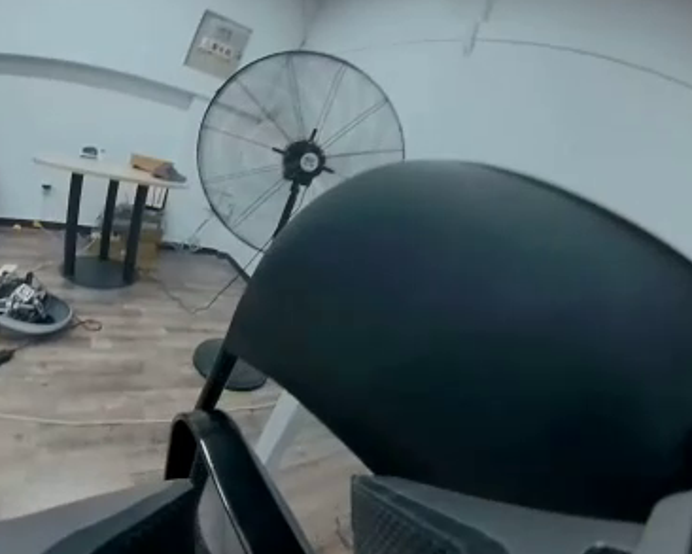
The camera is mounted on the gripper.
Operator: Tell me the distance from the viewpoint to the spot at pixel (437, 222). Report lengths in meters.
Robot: 0.170 m.
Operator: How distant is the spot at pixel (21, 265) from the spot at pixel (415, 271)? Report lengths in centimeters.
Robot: 239.4 cm.
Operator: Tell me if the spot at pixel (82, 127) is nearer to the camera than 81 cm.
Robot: No.
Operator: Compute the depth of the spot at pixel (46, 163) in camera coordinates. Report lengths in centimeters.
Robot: 96.7 cm.
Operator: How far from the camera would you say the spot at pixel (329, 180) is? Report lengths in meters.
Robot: 1.202 m.
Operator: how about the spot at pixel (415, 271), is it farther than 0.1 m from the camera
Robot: Yes.
